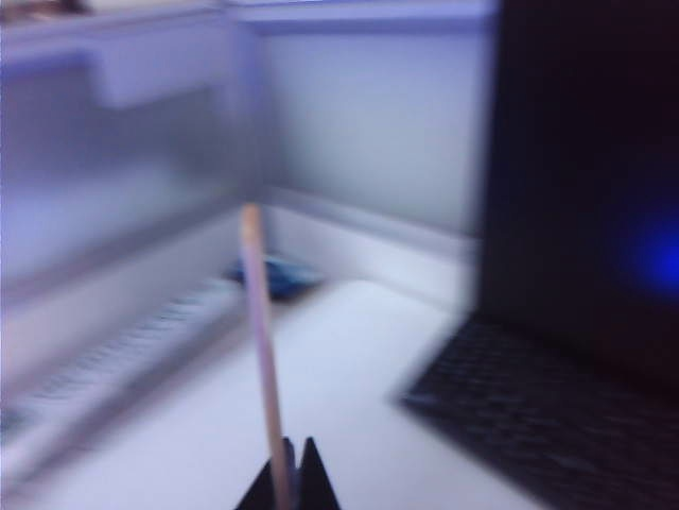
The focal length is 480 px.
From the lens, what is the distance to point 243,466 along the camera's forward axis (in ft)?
1.537

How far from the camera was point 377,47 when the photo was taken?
589 mm

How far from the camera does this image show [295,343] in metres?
0.618

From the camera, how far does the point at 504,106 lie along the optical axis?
0.400 metres

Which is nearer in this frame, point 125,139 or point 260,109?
point 125,139

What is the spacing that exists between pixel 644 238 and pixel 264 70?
57.5 cm

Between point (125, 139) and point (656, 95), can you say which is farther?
point (125, 139)

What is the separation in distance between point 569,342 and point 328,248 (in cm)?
42.2

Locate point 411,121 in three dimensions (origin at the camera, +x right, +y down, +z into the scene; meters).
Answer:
(0.081, -0.163, 0.599)

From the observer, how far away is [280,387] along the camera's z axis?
55.4cm

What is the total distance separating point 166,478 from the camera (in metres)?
0.463

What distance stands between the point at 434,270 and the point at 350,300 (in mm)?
127

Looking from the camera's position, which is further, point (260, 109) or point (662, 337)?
point (260, 109)

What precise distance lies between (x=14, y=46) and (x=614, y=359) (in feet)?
2.247

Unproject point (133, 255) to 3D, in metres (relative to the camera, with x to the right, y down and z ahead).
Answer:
(-0.307, 0.003, 0.700)

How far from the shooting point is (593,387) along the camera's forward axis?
0.457 m

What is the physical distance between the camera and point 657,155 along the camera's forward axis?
13.26 inches
